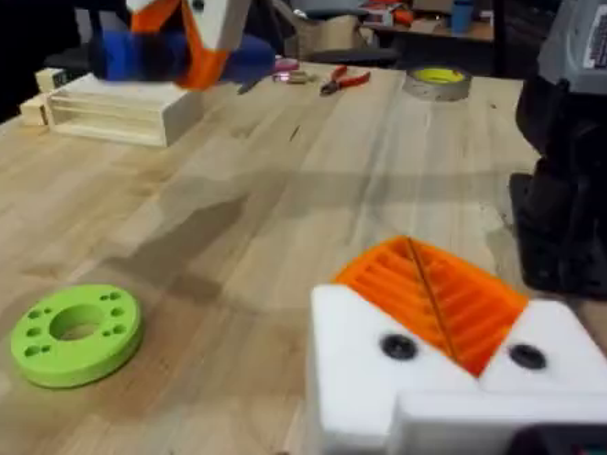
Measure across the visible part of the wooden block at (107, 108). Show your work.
Actual size ≈ 21.0 cm
Edge pixels: (46, 101), (200, 119)
Size in pixels = √((200 − 46)² + (119 − 101)²) = 155 px
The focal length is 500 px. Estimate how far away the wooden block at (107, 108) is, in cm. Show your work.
Distance = focal length × actual size / size in pixels = 500 × 21.0 / 155 = 67.7 cm
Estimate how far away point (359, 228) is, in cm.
49.8
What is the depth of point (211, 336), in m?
0.379
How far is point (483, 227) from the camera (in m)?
0.500
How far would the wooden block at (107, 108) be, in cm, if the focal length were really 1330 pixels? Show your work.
Distance = focal length × actual size / size in pixels = 1330 × 21.0 / 155 = 180.2 cm
